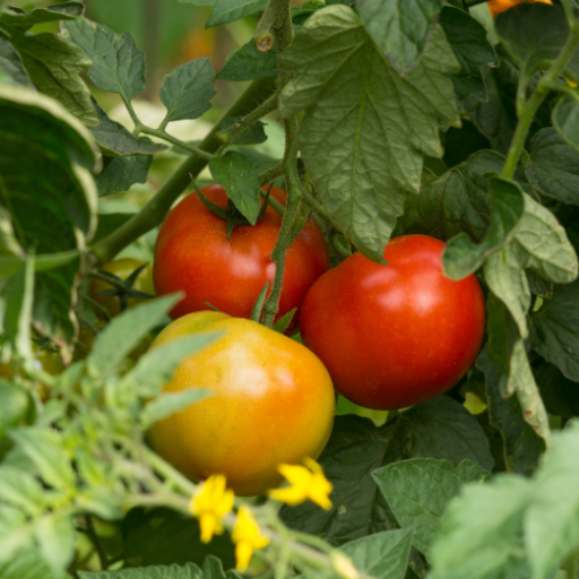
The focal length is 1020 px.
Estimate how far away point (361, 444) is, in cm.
44.3
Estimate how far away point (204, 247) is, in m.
0.413
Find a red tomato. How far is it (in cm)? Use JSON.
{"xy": [395, 326], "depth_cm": 38.4}
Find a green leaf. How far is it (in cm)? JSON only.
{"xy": [365, 120], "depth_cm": 36.6}
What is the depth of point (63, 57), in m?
0.380
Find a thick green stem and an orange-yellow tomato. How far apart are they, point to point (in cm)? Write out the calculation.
Thick green stem: pixel (178, 180), depth: about 47.7 cm
Orange-yellow tomato: pixel (244, 403), depth: about 35.7 cm
Offset across the image: about 9.8 cm
Depth offset = 47.7 - 35.7 = 12.0 cm
Total distance = sqrt(offset across the image^2 + depth offset^2) = sqrt(9.8^2 + 12.0^2) = 15.5 cm
